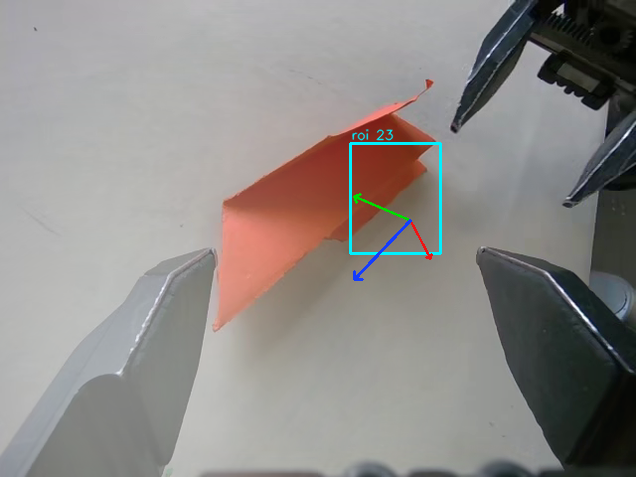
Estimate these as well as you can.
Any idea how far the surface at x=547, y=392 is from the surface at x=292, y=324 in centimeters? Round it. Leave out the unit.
9
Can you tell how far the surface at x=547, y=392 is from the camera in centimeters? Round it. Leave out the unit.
7
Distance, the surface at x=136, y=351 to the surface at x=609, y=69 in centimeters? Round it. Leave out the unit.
20
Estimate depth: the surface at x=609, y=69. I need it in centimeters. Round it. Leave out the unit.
16
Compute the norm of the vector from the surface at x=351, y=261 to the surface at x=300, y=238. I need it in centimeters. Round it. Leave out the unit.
3
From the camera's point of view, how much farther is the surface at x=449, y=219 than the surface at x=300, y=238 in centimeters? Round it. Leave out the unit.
5
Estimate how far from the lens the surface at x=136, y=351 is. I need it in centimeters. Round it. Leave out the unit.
6
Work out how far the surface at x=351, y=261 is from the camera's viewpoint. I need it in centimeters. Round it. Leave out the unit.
17
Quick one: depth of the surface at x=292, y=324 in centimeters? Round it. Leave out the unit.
15
